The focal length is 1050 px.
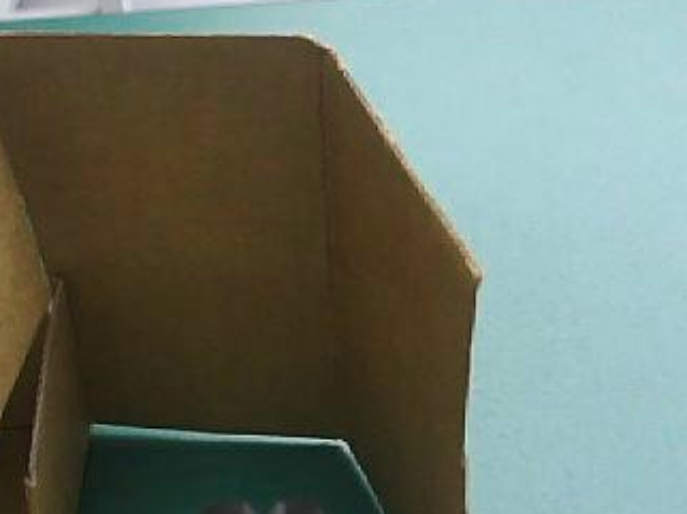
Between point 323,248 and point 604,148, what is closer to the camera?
point 323,248

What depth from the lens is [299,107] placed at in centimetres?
33.0

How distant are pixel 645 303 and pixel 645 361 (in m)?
0.034

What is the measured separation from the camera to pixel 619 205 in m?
0.511

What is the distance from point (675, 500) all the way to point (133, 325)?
0.669 ft

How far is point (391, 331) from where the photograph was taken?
32.3 cm

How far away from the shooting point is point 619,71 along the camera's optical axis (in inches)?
23.68

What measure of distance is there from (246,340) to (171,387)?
41 millimetres

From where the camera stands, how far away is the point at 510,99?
1.923 ft

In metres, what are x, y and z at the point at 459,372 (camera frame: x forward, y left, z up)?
(0.279, -0.030, -0.030)

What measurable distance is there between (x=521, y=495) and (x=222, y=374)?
11.8cm

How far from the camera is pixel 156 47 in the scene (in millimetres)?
317

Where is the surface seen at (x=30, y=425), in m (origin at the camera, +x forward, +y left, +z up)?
(0.420, 0.128, -0.069)

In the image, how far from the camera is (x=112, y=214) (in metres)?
0.354

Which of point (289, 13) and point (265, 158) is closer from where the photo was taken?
point (265, 158)

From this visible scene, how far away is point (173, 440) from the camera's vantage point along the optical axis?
1.364ft

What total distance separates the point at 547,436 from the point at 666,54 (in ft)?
0.945

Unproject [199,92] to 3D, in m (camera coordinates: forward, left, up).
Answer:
(0.326, 0.045, 0.051)

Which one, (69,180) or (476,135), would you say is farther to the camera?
(476,135)

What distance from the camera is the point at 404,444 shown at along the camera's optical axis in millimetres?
342

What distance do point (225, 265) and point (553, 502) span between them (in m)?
0.146
